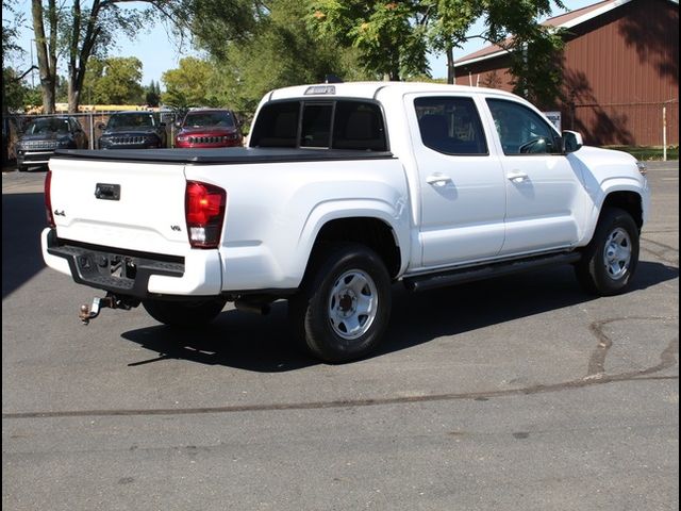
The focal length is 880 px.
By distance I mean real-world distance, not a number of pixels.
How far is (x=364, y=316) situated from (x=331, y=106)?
1.86m

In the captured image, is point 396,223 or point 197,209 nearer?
point 197,209

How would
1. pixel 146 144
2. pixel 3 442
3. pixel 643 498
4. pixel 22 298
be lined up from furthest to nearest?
pixel 146 144 → pixel 22 298 → pixel 3 442 → pixel 643 498

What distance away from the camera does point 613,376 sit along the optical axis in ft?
19.5

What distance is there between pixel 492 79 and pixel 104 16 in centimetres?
1674

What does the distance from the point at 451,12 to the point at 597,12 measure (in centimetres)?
1075

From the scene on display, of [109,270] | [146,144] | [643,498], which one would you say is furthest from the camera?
[146,144]

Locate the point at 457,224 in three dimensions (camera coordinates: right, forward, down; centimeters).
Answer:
(91, 691, -25)

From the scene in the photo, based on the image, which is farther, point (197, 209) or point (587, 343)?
point (587, 343)

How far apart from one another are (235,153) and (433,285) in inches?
72.3

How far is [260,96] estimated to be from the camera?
2057 inches

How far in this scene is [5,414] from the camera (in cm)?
530

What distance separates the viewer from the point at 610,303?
26.8ft

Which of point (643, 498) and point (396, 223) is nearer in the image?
point (643, 498)

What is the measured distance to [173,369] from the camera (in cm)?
624

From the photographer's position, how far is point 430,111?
6988mm

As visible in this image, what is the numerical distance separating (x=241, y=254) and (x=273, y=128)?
2486 millimetres

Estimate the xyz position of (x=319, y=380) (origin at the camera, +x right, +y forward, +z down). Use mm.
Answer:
(-140, 5957, 844)

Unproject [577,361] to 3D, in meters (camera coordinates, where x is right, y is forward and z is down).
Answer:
(1.69, 6.32, 0.76)

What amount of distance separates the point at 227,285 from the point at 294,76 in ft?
149

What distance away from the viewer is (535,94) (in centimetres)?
2822

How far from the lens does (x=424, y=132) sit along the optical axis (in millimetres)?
6809

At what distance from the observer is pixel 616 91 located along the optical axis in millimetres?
34719
